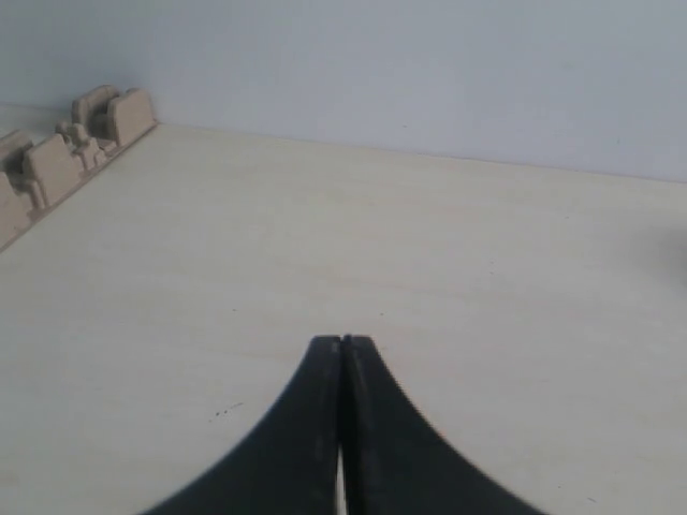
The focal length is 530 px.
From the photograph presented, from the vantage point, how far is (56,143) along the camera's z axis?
52.7 cm

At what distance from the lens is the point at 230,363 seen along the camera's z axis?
0.369 meters

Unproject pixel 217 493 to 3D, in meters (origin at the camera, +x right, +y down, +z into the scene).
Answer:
(-0.014, 0.030, 0.061)

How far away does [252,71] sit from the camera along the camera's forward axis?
668 mm

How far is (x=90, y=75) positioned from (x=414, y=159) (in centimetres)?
43.8

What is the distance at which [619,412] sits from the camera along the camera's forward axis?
1.154 ft

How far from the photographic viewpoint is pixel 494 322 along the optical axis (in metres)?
0.421

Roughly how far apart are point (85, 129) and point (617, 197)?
607 mm

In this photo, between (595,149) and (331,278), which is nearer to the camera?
(331,278)

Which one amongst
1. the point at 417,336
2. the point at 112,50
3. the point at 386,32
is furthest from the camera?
the point at 112,50

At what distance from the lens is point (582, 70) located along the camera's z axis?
2.004 ft

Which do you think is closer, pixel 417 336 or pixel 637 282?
pixel 417 336

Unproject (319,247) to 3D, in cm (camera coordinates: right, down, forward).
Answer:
(-2.1, 1.3, 49.6)

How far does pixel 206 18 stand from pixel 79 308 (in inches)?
15.43

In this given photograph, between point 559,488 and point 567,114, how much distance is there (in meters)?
0.467

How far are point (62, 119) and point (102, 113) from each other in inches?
3.96

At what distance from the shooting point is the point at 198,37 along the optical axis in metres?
0.653

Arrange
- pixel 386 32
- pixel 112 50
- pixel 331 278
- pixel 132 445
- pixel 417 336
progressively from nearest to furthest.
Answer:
1. pixel 132 445
2. pixel 417 336
3. pixel 331 278
4. pixel 386 32
5. pixel 112 50

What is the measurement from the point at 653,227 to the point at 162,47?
1.984ft

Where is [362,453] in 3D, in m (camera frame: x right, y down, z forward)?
(0.003, 0.030, 0.074)

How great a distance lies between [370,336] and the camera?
399 millimetres

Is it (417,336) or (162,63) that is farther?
(162,63)

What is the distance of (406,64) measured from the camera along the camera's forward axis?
635 millimetres
